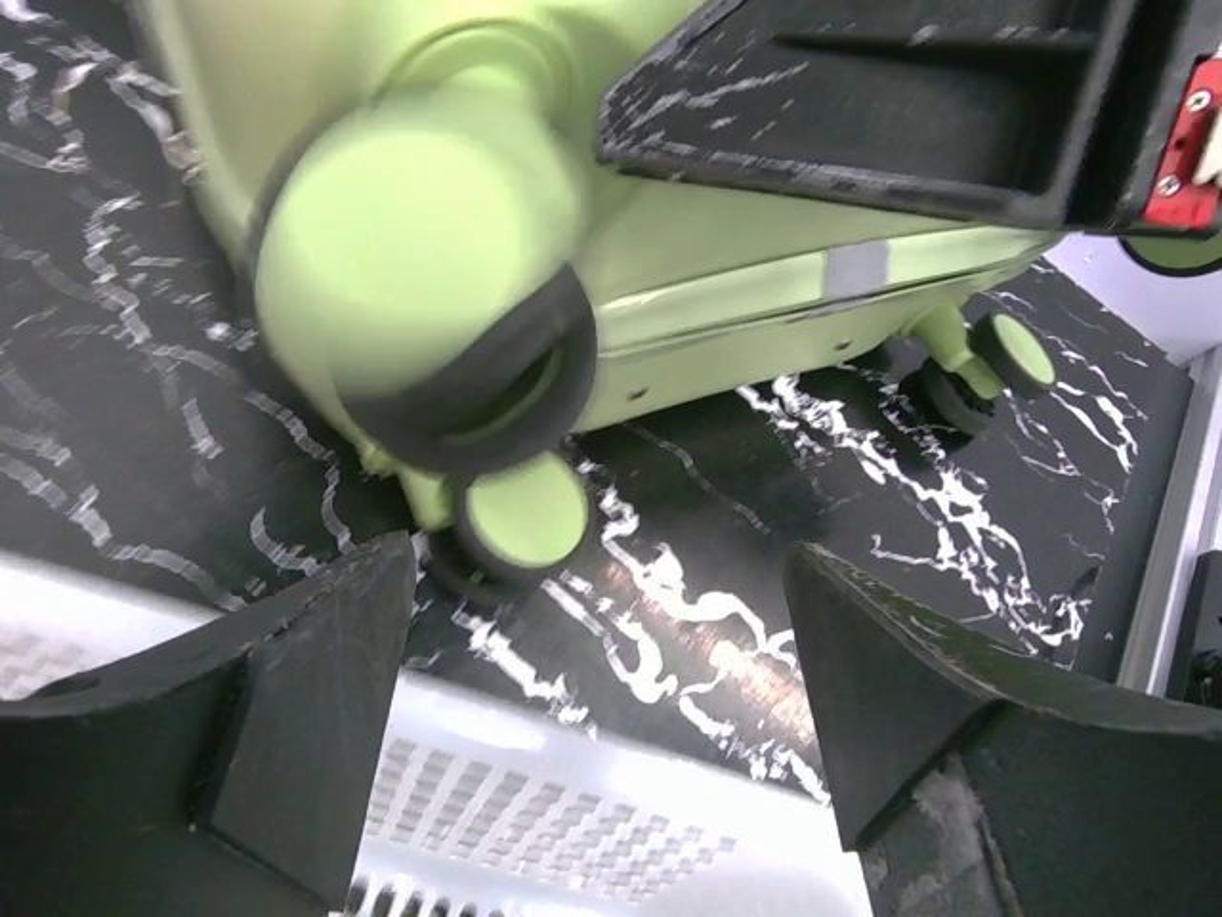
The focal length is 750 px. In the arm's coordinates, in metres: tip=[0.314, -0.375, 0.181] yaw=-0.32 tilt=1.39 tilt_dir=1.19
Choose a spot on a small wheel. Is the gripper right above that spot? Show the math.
Small wheel: at (969, 411)
Where the gripper would land: (482, 716)
Offset right in the image ≈ 0.251 m
Offset up in the image ≈ 0.173 m
Image right, in the arm's axes = (cos(yaw), sin(yaw)) = (cos(-0.32), sin(-0.32)) = (0.949, -0.315)
Image up, in the arm's axes = (-sin(yaw), cos(yaw)) = (0.315, 0.949)
Move = offset right × image right + offset up × image up = 0.251 × (0.949, -0.315) + 0.173 × (0.315, 0.949) = (0.293, 0.085) m
Target = tip + move = (0.314, -0.375) + (0.293, 0.085) = (0.607, -0.290) m
Distance to move = √(0.293² + 0.085²) = 0.305 m
Lined up (within 0.02 m)? 0.305 ≥ 0.02, so no
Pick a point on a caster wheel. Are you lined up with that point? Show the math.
Caster wheel: at (1007, 344)
Where the gripper would land: (482, 716)
Offset right in the image ≈ 0.252 m
Offset up in the image ≈ 0.193 m
Image right, in the arm's axes = (cos(yaw), sin(yaw)) = (cos(-0.32), sin(-0.32)) = (0.949, -0.315)
Image up, in the arm's axes = (-sin(yaw), cos(yaw)) = (0.315, 0.949)
Move = offset right × image right + offset up × image up = 0.252 × (0.949, -0.315) + 0.193 × (0.315, 0.949) = (0.300, 0.104) m
Target = tip + move = (0.314, -0.375) + (0.300, 0.104) = (0.614, -0.271) m
Distance to move = √(0.300² + 0.104²) = 0.318 m
Lined up (within 0.02 m)? 0.318 ≥ 0.02, so no
